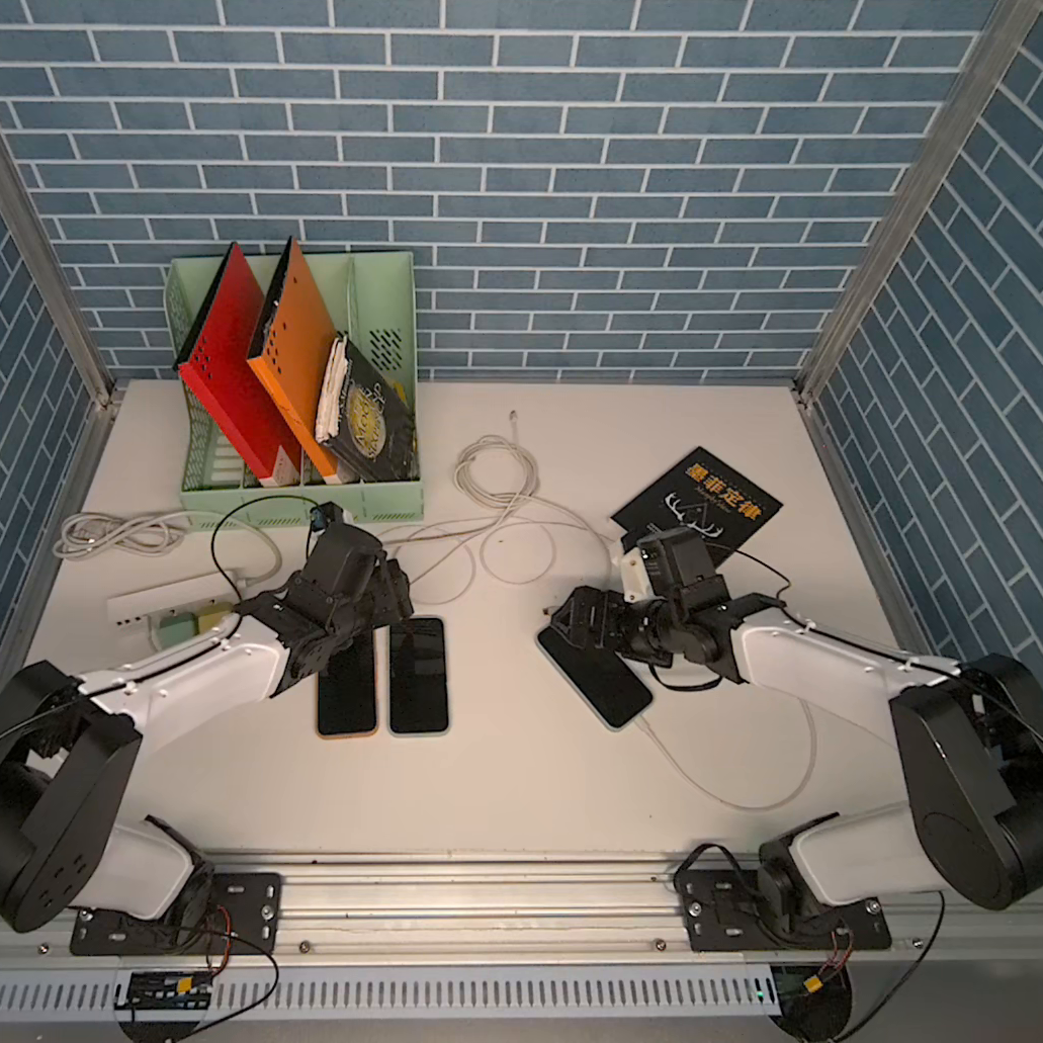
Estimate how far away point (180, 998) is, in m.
0.736
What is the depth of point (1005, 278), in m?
0.858
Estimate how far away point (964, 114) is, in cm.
89.9
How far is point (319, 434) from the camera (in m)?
0.908
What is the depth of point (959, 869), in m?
0.456
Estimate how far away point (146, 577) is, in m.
0.997
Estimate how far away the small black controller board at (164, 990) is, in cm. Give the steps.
Opposite edges: (115, 990), (212, 990)
Actual span ≈ 9.1 cm
Apparent span = 212 − 115 = 97 px
Focal length ≈ 740 px
Distance from the camera = focal length × actual span / apparent span = 740 × 9.1 / 97 = 69.4 cm
